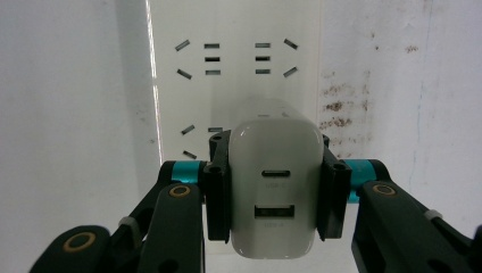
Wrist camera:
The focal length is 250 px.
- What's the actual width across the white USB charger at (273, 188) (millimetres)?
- 28 millimetres.
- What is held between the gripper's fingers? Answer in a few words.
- A white USB charger
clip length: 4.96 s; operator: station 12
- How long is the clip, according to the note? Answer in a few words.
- 4.96 s
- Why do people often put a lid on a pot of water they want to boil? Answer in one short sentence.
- The lid traps heat, so the water boils sooner.
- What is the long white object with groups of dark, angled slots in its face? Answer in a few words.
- A power strip
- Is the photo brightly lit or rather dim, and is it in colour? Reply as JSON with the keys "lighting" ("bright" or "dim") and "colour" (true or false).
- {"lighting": "dim", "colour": true}
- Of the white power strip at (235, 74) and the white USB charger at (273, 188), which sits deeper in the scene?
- The white power strip.
